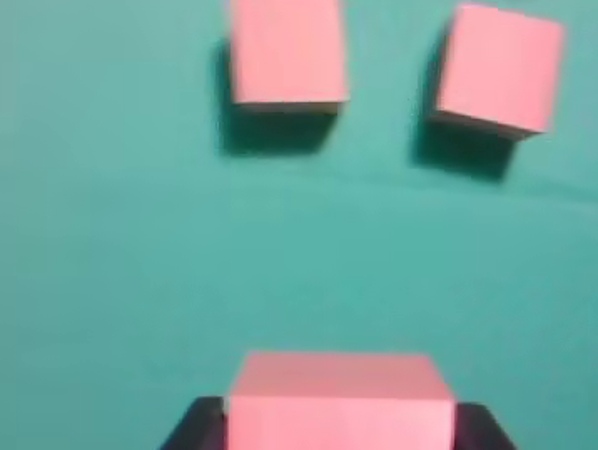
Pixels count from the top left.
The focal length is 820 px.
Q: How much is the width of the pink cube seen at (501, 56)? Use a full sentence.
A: The real width of the pink cube seen at (501, 56) is roughly 3.1 cm.
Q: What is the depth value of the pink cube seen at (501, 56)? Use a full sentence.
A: Seen from the camera, the pink cube seen at (501, 56) lies at a depth of 22.7 cm.
